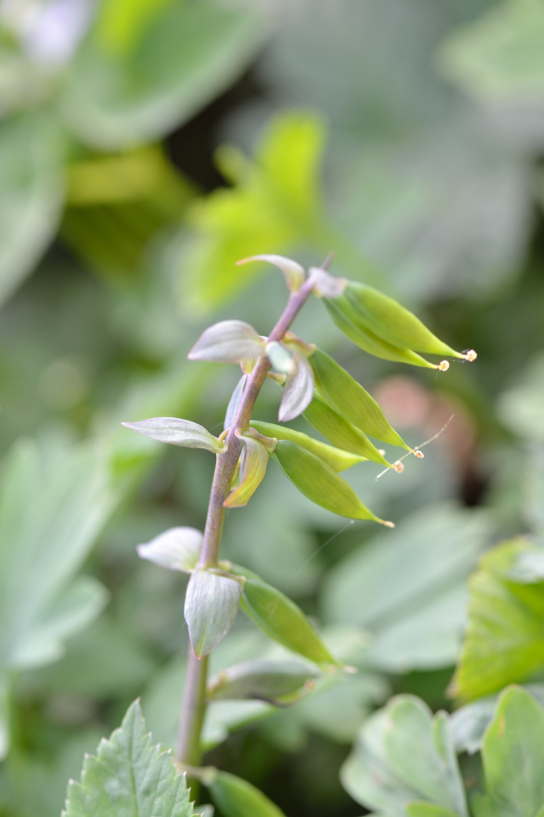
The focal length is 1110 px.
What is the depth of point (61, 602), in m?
0.207
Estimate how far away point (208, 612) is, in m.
0.141
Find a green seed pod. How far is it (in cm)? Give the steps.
Location: (321, 482)
Edge pixels: (276, 447), (391, 526)
Size in pixels = √((391 - 276)² + (526 - 447)²) = 140 px
True size ≈ 1.8 cm
Distance from the camera = focal length × true size / size in pixels = 1110 × 1.8 / 140 = 14.3 cm
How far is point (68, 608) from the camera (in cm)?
20.4
